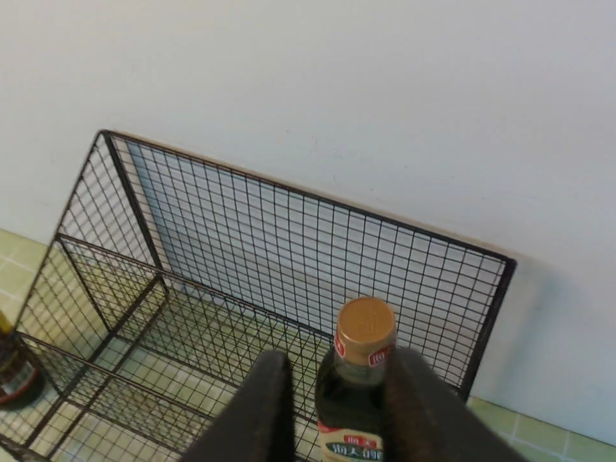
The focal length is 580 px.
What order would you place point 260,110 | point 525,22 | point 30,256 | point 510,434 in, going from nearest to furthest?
1. point 525,22
2. point 260,110
3. point 510,434
4. point 30,256

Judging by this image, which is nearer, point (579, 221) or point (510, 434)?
point (579, 221)

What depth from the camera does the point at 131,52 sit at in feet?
1.38

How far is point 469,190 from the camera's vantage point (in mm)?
388

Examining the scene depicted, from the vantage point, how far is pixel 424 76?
0.33 metres

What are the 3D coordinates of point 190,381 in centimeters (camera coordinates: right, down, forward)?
(-12.6, 16.2, 62.6)

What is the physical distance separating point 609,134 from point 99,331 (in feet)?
1.85

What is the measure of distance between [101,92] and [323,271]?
0.788 feet

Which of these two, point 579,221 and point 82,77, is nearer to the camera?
point 579,221

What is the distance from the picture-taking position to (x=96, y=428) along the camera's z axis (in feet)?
1.96

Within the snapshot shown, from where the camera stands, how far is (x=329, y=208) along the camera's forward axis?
18.20 inches

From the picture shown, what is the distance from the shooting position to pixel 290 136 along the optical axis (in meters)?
0.42

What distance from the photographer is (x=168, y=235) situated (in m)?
0.61

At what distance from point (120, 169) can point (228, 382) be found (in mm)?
249

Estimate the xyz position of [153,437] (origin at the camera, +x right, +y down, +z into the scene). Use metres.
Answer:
(-0.155, 0.207, 0.586)

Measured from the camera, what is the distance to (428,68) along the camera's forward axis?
0.33 metres

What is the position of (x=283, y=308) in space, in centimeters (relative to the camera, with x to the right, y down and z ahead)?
(-2.7, 8.4, 62.8)

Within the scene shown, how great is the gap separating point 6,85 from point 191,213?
0.20m

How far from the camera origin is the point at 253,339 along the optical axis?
648 millimetres

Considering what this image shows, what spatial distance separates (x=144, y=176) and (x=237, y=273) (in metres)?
0.14

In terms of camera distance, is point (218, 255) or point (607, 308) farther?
point (218, 255)

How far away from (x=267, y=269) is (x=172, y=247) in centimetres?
11.6

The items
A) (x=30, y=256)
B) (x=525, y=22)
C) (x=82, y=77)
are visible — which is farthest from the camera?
(x=30, y=256)
